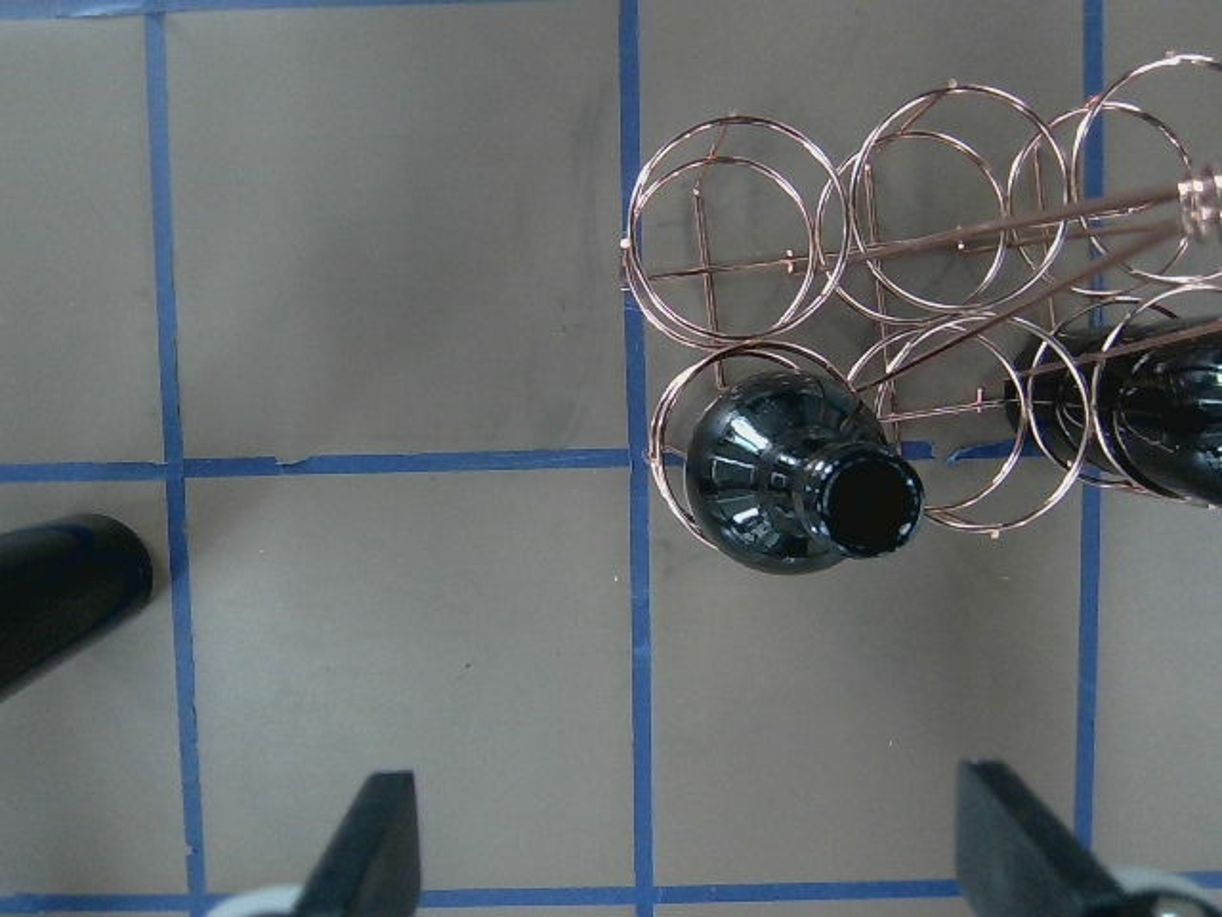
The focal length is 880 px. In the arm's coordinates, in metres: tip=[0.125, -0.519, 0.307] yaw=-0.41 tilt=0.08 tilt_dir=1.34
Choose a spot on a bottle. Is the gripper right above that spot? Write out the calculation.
Bottle: at (799, 488)
Where the gripper would land: (648, 559)
Offset right in the image ≈ 0.035 m
Offset up in the image ≈ 0.049 m
Image right, in the arm's axes = (cos(yaw), sin(yaw)) = (cos(-0.41), sin(-0.41)) = (0.917, -0.399)
Image up, in the arm's axes = (-sin(yaw), cos(yaw)) = (0.399, 0.917)
Move = offset right · image right + offset up · image up = 0.035 · (0.917, -0.399) + 0.049 · (0.399, 0.917) = (0.052, 0.031) m
Goal = tip + move = (0.125, -0.519) + (0.052, 0.031) = (0.177, -0.488) m
Length of the move = √(0.052² + 0.031²) = 0.061 m
Lined up (within 0.02 m)? 0.061 ≥ 0.02, so no
